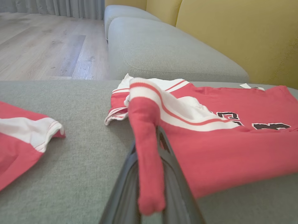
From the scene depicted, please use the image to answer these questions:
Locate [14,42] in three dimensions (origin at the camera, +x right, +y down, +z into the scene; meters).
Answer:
(-1.288, -0.665, 1.434)

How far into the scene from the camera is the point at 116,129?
19.4 cm

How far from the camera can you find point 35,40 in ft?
5.103

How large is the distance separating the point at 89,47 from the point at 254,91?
162.5cm

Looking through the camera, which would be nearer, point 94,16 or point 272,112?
point 272,112

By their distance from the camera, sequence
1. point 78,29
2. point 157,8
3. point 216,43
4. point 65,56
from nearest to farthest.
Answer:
point 216,43, point 65,56, point 157,8, point 78,29

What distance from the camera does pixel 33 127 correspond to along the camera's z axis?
0.164 metres

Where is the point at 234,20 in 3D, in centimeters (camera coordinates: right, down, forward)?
(44.0, -47.1, 78.4)

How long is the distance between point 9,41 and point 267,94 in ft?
6.815

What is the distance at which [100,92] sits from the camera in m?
0.273

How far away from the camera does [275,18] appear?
59.0 cm

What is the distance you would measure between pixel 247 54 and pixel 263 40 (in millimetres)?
83

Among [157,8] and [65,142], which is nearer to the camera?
[65,142]

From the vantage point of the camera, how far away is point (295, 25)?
52.8 cm

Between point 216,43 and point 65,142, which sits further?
point 216,43

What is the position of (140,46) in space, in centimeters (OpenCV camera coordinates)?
(-3.4, -26.3, 62.3)

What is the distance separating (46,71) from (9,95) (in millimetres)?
1012

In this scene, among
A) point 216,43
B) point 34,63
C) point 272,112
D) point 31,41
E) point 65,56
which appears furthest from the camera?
point 31,41

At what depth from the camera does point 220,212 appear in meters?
0.131

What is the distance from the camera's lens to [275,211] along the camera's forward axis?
13.7cm

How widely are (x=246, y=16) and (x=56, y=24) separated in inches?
97.22

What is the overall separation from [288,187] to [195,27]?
120.6 cm

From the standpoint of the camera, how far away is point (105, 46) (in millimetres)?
1702
